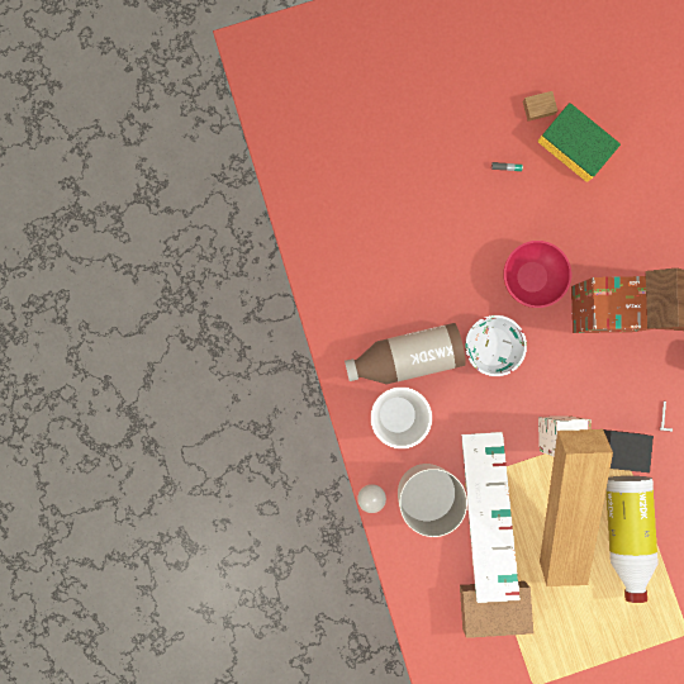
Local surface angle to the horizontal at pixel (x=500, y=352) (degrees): 1
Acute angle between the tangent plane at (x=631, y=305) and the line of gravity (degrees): 90
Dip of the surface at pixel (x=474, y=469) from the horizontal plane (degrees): 10
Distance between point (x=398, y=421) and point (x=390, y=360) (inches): 4.1
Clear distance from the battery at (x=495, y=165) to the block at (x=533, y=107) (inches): 2.6
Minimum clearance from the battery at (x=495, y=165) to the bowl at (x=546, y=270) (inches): 4.3
